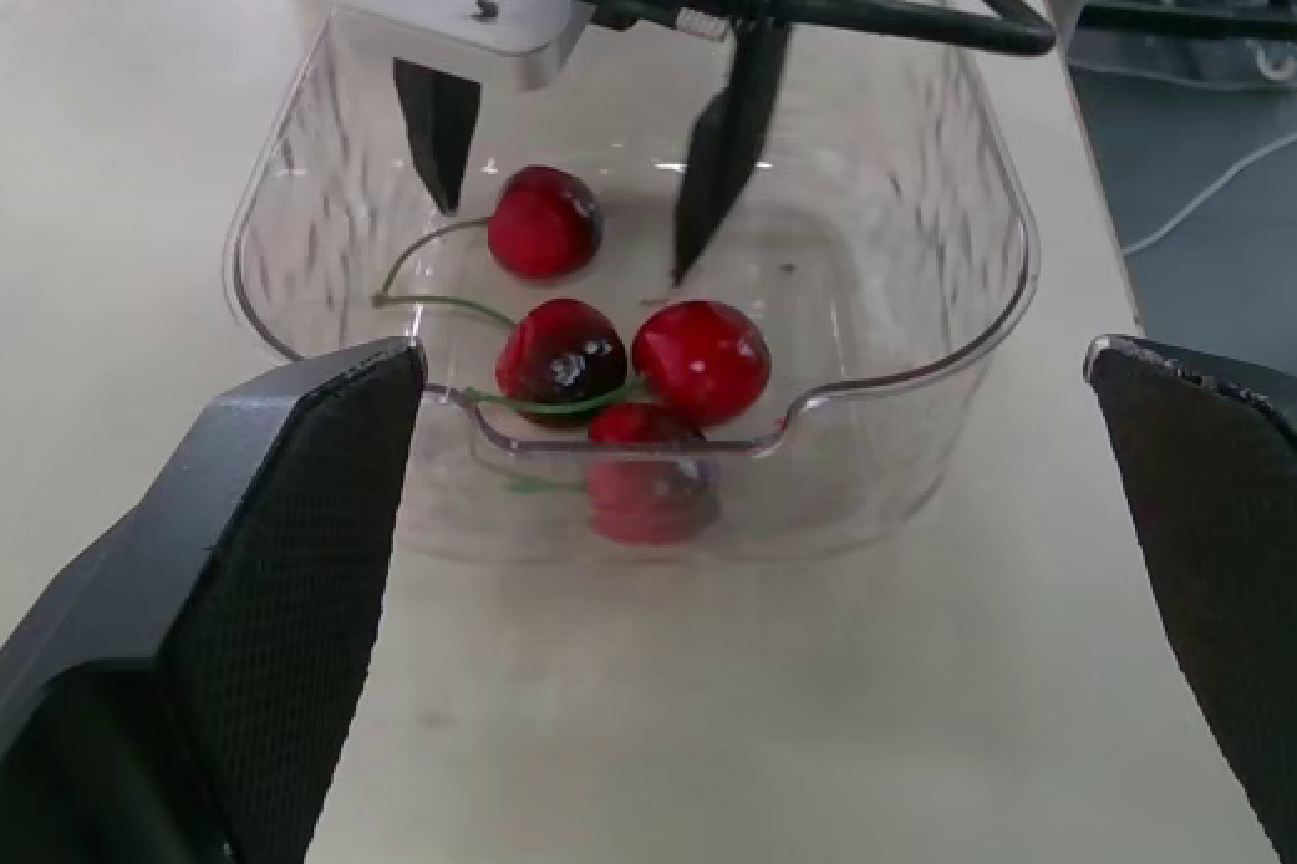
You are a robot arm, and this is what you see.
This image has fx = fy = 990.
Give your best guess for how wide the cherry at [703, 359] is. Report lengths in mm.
30
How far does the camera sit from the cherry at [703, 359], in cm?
22.5
